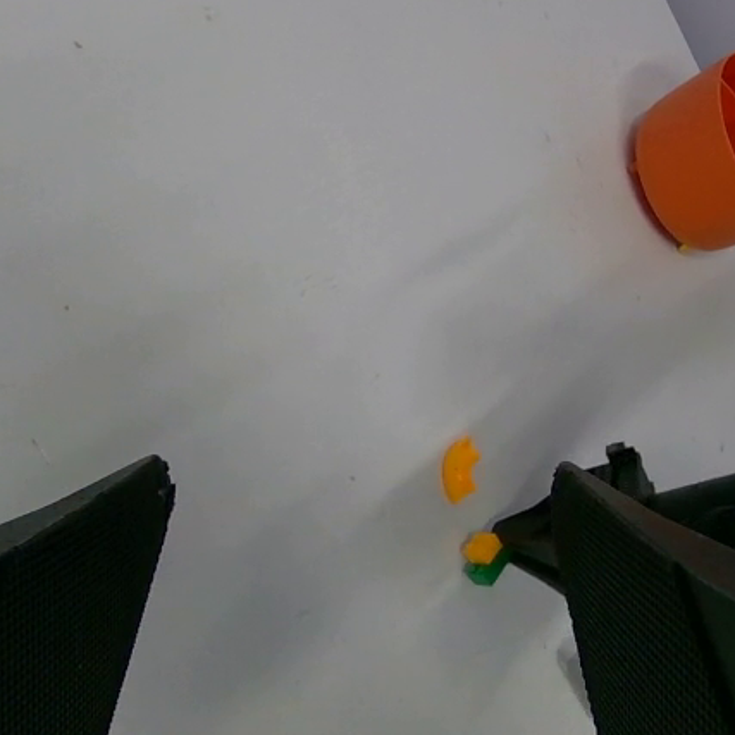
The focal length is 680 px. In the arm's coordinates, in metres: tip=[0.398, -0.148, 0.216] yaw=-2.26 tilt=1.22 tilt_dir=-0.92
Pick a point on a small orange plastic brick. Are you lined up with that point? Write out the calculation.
Small orange plastic brick: pixel (460, 457)
Where the gripper would land if it went straight down: (143, 524)
Error right in the picture ≈ 0.186 m
Error up in the picture ≈ 0.051 m
Picture right, in the arm's axes = (cos(yaw), sin(yaw)) = (cos(-2.26), sin(-2.26)) = (-0.636, -0.772)
Picture up, in the arm's axes = (-sin(yaw), cos(yaw)) = (0.772, -0.636)
Move = error right × picture right + error up × picture up = 0.186 × (-0.636, -0.772) + 0.051 × (0.772, -0.636) = (-0.079, -0.176) m
New position = tip + move = (0.398, -0.148) + (-0.079, -0.176) = (0.319, -0.324) m
Length of the move = √((-0.079)² + (-0.176)²) = 0.193 m
Lined up (within 0.02 m)? 0.193 ≥ 0.02, so no
